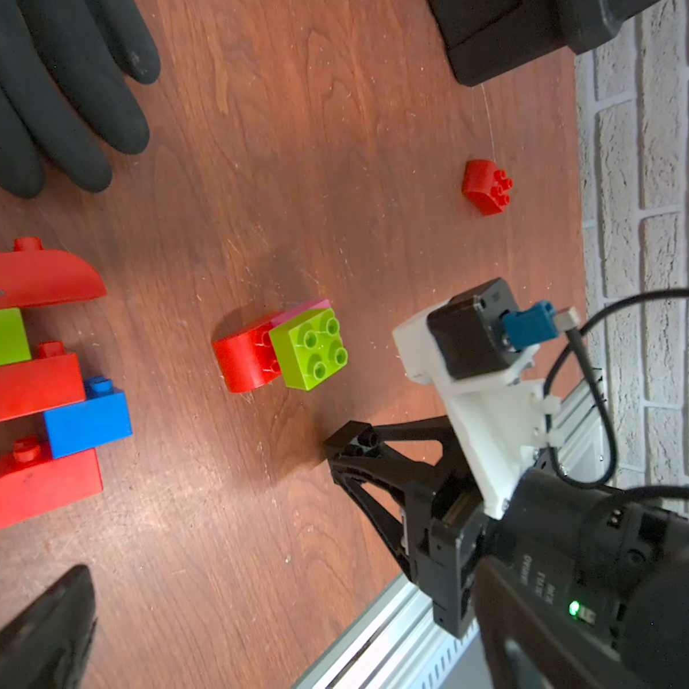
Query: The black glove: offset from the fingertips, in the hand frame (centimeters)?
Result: left by 10.7; up by 10.6; forward by 11.5
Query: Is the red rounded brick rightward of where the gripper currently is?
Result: no
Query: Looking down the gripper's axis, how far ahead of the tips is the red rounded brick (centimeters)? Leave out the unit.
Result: 13.6
